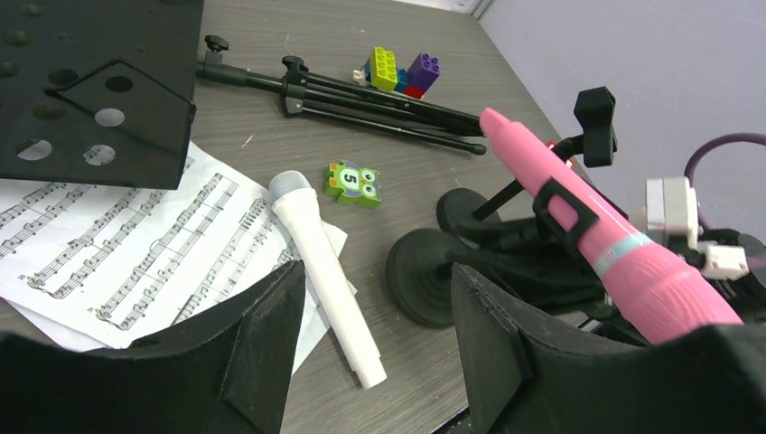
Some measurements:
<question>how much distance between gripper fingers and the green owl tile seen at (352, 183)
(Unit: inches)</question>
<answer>13.1</answer>
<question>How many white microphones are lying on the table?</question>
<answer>There is one white microphone on the table.</answer>
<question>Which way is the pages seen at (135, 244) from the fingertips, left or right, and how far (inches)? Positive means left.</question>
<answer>8.5</answer>
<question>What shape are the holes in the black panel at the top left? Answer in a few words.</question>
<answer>Round, like circles</answer>
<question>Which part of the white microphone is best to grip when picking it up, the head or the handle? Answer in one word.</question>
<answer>Handle</answer>
